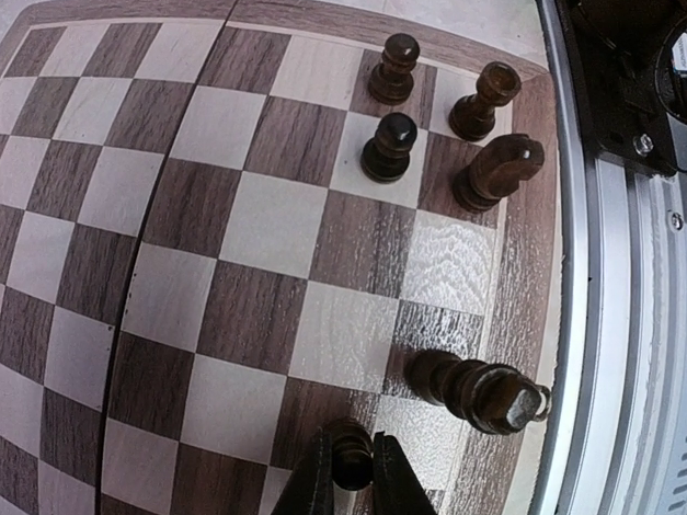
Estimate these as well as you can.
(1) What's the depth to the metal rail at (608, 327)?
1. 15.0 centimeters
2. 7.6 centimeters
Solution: 1
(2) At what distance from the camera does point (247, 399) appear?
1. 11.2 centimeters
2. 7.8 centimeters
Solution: 1
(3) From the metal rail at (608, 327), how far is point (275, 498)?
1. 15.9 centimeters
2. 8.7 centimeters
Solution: 1
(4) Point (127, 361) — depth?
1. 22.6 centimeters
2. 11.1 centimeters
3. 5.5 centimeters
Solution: 2
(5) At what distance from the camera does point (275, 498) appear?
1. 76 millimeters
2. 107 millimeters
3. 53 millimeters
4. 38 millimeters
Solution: 2
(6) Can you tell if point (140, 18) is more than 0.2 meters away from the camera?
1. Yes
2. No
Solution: 2
